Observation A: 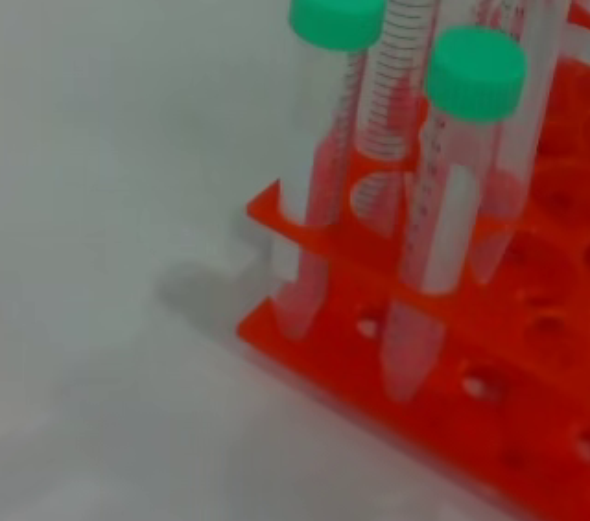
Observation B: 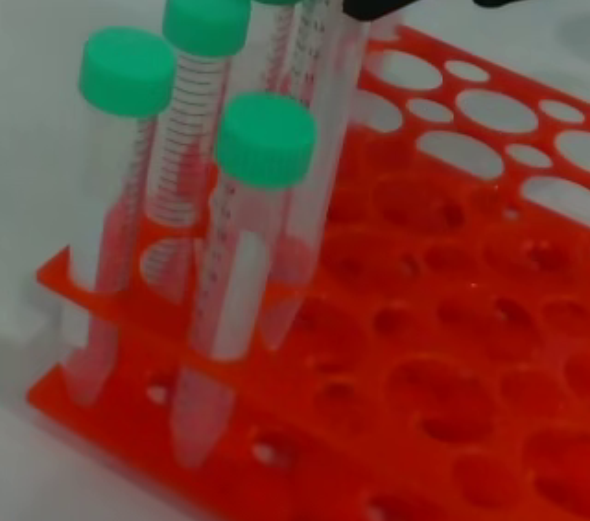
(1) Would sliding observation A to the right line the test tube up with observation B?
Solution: no
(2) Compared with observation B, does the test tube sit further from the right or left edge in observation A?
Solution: left
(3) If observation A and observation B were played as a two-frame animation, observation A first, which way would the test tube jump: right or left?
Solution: left
